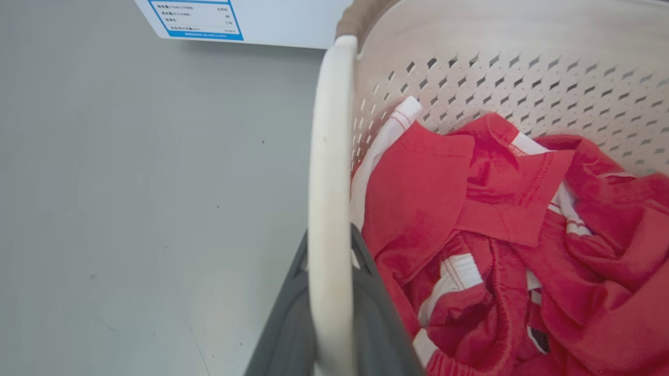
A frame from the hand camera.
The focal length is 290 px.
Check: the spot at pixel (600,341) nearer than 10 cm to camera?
no
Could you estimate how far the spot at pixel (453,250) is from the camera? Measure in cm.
19.4 cm
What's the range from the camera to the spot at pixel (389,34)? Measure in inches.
5.7 in
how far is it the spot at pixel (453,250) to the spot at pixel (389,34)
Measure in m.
0.137 m
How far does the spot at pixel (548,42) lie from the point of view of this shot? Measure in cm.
17.2 cm
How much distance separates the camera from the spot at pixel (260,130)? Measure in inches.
10.4 in
